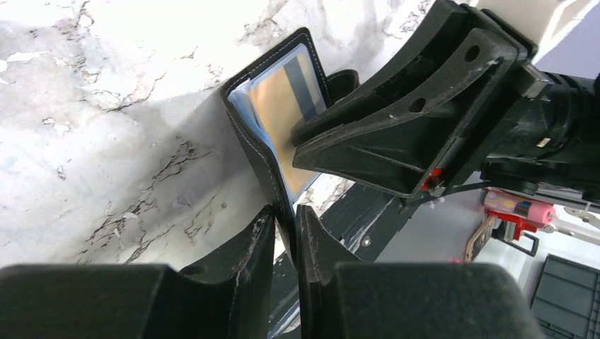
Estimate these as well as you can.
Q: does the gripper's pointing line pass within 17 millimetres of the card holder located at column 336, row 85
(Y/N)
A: N
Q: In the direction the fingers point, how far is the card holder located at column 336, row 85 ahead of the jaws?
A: Close to 11.9 centimetres.
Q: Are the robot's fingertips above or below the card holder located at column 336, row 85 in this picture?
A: The robot's fingertips appear below the card holder located at column 336, row 85 in the picture.
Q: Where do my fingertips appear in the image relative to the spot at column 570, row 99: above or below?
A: In the image, the fingertips are below the spot at column 570, row 99.
